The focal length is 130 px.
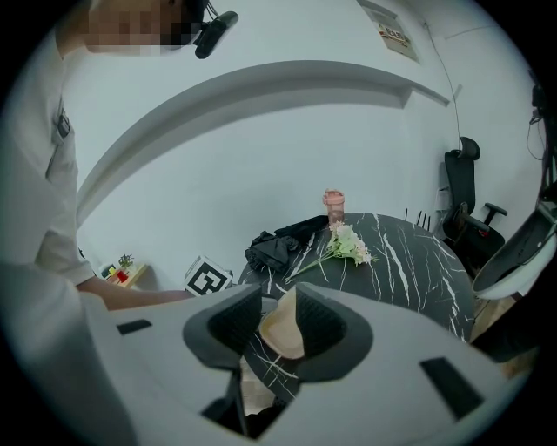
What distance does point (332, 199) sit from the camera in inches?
21.45

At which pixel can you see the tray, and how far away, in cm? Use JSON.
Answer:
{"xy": [283, 339], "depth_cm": 22.6}

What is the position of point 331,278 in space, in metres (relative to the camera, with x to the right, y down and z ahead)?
(0.158, 0.173, 0.362)

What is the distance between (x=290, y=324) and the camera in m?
0.257

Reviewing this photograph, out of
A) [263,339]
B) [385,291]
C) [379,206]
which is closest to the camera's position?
[263,339]

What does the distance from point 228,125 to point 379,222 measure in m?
0.854

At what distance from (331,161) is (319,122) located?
21.2 cm

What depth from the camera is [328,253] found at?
445 millimetres

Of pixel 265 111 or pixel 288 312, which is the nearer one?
pixel 288 312

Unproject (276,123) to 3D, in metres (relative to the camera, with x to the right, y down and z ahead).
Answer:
(-0.010, -0.468, 0.549)

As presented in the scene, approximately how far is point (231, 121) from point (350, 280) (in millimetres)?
799

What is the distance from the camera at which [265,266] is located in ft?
1.586

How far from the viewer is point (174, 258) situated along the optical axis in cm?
76.4

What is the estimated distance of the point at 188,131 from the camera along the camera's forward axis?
510 mm

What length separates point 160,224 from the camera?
2.187ft

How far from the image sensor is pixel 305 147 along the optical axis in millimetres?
605

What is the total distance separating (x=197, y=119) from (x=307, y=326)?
0.826 metres

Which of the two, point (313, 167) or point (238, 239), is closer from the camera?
point (313, 167)
